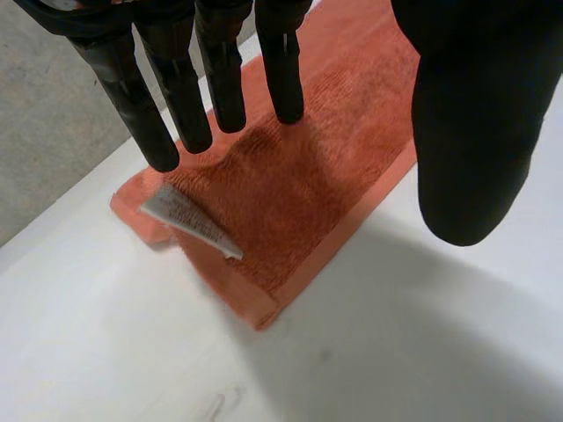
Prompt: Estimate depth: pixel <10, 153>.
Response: That's 52.4 centimetres.

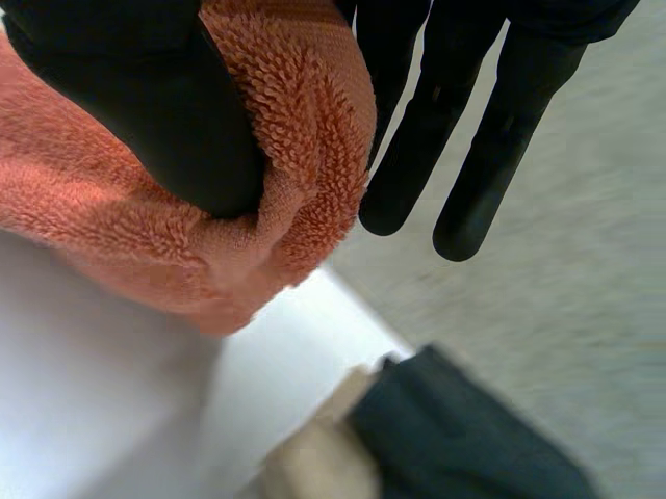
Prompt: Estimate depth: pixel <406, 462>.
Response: That's 25.4 centimetres.

